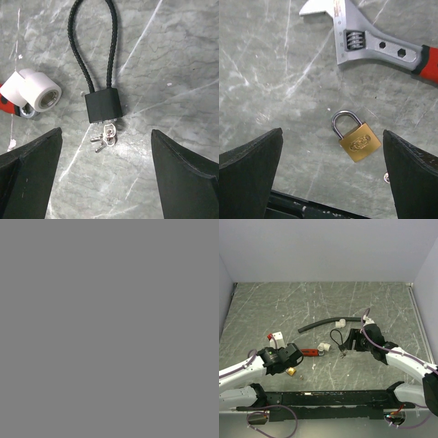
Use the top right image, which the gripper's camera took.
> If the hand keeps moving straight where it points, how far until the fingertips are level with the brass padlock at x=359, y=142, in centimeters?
That'd be 2.7 centimeters.
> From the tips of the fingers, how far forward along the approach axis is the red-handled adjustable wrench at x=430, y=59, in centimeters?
Something like 7.8 centimeters.
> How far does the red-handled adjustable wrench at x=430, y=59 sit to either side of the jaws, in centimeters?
It's 9.3 centimeters to the right.
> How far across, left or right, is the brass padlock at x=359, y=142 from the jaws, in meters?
Probably 0.027 meters to the right.
